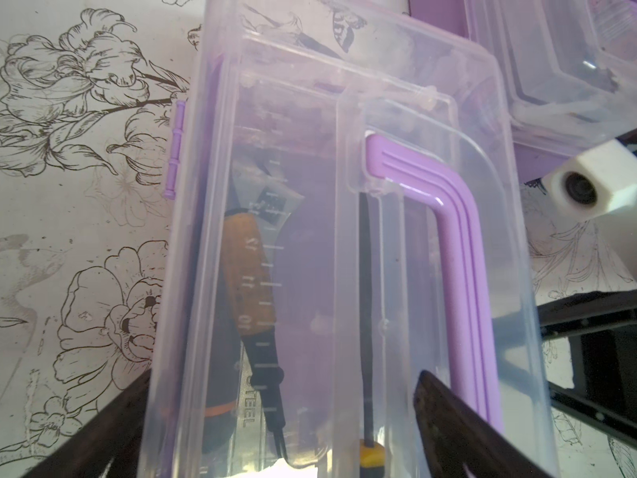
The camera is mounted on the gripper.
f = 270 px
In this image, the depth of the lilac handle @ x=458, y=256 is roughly 10.9 centimeters.
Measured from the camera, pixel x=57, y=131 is 16.4 centimeters away.
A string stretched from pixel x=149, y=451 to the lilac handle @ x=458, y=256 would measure 12.5 centimeters.
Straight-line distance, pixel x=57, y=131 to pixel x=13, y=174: 3.7 centimeters.
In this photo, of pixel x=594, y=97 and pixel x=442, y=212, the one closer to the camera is pixel x=442, y=212.
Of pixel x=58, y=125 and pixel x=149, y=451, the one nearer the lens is pixel x=149, y=451.
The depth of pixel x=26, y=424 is 13.6 centimeters.
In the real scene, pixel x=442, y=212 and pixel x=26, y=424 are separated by 24.1 centimeters, point to point.
